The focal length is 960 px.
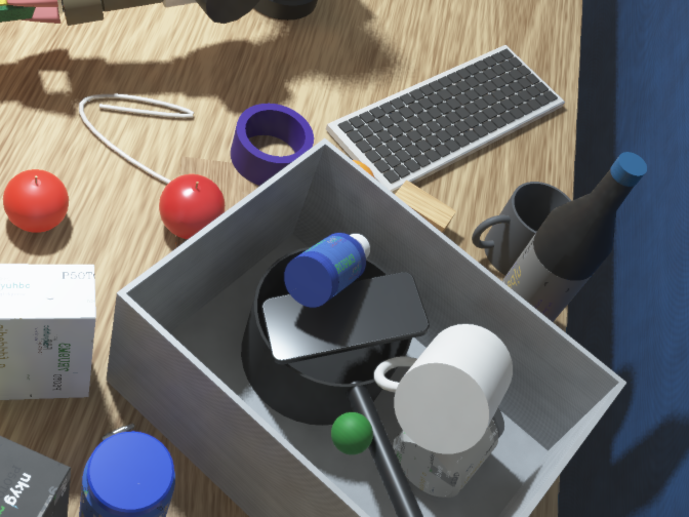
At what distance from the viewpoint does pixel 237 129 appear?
1178 millimetres

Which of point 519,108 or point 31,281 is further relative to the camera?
point 519,108

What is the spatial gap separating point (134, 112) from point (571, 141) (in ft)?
2.039

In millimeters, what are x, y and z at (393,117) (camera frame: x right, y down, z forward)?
(66, -191, 1305)

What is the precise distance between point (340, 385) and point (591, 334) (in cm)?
73.1

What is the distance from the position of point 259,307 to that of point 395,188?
0.272 metres

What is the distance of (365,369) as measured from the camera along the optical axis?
107.9cm

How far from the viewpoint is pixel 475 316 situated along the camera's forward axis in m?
1.036

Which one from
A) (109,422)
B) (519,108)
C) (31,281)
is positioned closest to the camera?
(31,281)

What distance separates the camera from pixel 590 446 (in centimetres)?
143.3

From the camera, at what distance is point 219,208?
109.5 centimetres

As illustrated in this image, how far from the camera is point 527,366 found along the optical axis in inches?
40.43

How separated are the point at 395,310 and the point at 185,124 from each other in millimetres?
426

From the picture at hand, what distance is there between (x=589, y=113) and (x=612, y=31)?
17.5 centimetres

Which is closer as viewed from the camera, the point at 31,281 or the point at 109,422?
the point at 31,281

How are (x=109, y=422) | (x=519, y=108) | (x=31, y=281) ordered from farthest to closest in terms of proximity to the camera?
(x=519, y=108), (x=109, y=422), (x=31, y=281)

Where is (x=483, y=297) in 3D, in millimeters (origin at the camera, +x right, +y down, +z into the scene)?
(145, 41, 1011)

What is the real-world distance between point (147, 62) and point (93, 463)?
632 mm

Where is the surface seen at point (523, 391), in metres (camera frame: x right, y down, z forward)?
(0.195, 0.145, 1.054)

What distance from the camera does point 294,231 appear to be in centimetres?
115.9

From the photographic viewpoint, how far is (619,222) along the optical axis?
1.593 metres

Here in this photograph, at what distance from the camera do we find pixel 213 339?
1.056 meters

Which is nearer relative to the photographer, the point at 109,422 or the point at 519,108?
the point at 109,422
